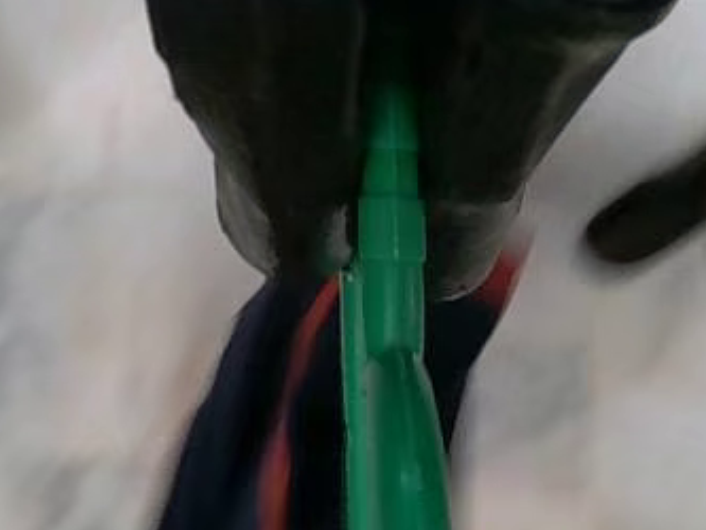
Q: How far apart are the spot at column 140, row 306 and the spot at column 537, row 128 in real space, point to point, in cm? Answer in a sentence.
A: In the real scene, the spot at column 140, row 306 and the spot at column 537, row 128 are separated by 74.9 cm, point to point.
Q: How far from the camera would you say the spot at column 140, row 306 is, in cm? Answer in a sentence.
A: The distance from the camera to the spot at column 140, row 306 is 78.4 cm.
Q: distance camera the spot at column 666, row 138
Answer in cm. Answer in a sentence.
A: Along the camera's viewing axis, the spot at column 666, row 138 is 71.5 cm out.
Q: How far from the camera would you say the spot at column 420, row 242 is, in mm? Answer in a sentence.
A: The z-distance from the camera to the spot at column 420, row 242 is 72 mm.
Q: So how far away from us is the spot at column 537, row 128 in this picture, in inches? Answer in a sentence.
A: The camera is separated from the spot at column 537, row 128 by 2.7 in.
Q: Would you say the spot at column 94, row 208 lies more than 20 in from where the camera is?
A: Yes.
